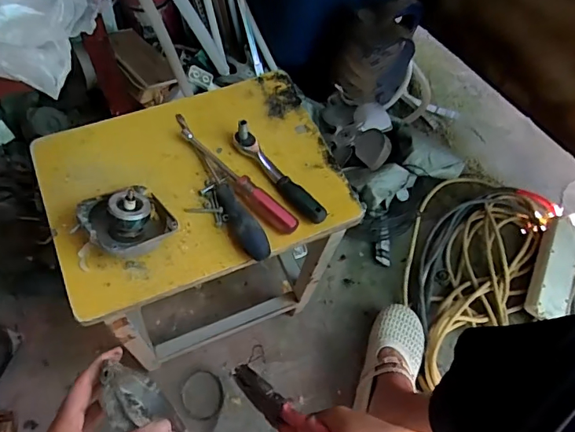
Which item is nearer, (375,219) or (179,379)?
(179,379)

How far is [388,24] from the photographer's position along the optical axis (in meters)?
0.964

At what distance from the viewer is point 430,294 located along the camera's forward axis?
0.985 m

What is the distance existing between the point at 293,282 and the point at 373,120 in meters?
0.399

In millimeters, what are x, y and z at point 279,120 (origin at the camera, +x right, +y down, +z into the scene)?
(-11, -120, 604)

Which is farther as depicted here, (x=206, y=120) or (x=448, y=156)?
(x=448, y=156)

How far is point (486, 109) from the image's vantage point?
1.296 m

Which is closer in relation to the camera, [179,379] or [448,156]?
[179,379]

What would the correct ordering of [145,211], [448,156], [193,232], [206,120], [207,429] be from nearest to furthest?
[145,211], [193,232], [206,120], [207,429], [448,156]

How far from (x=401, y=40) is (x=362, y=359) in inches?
25.07

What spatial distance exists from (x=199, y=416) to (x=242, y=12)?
82.0 cm

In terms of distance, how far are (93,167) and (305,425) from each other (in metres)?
0.363

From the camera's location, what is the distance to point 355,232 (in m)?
1.029

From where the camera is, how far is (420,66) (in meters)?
1.301

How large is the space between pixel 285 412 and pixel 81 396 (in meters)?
0.193

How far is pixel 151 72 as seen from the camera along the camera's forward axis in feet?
3.160

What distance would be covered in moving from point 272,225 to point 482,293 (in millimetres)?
609

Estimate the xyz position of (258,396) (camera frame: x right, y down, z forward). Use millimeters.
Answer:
(-30, 184, 490)

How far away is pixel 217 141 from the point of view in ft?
1.911

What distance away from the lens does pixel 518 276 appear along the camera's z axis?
100.3 centimetres

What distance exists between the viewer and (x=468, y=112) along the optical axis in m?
1.330

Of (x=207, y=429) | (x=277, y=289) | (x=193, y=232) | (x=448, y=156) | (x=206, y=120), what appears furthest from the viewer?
(x=448, y=156)

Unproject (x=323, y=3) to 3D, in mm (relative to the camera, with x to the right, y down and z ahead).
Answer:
(68, -407, 922)
